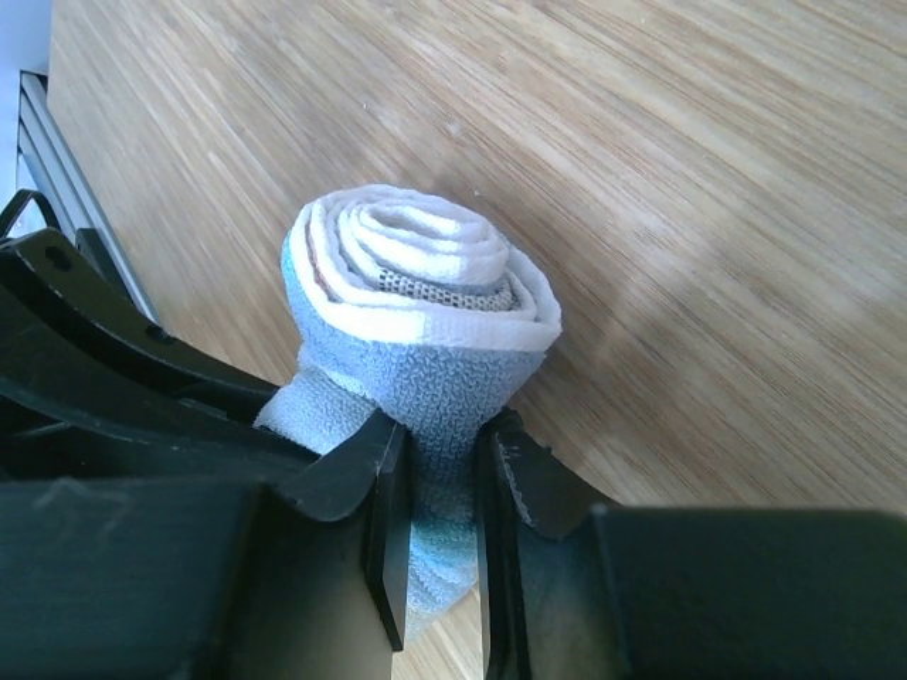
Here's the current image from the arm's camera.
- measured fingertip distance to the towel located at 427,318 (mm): 49
